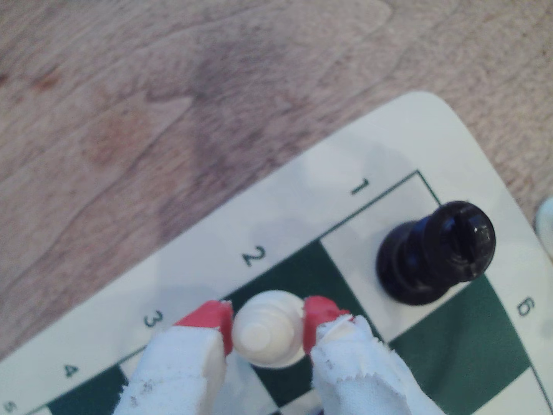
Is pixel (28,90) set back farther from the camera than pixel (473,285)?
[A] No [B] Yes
B
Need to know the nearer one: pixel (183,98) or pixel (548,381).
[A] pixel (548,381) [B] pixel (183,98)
A
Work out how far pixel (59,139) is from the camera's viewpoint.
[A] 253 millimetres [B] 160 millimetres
B
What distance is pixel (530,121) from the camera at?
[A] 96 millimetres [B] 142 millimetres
B
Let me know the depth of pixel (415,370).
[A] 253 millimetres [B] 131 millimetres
B
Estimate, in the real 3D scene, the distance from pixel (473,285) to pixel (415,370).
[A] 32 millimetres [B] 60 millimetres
A
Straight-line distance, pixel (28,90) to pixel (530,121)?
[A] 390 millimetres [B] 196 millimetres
B
